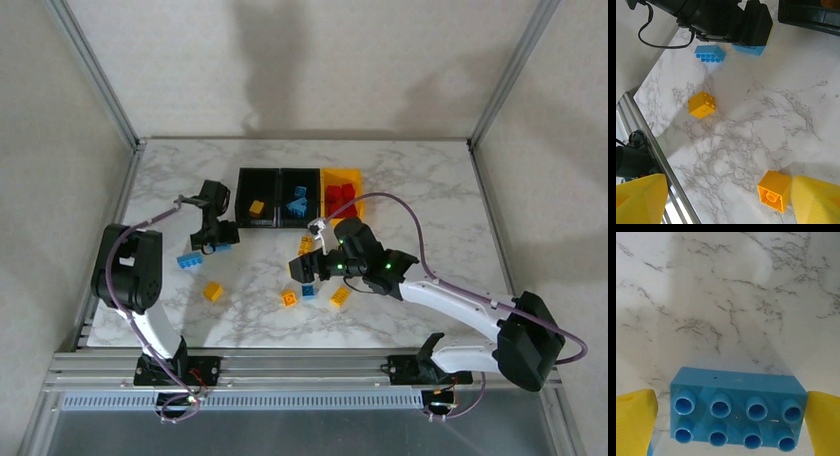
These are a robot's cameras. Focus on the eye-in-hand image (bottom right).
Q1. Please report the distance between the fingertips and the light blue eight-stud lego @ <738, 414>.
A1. 1.3 centimetres

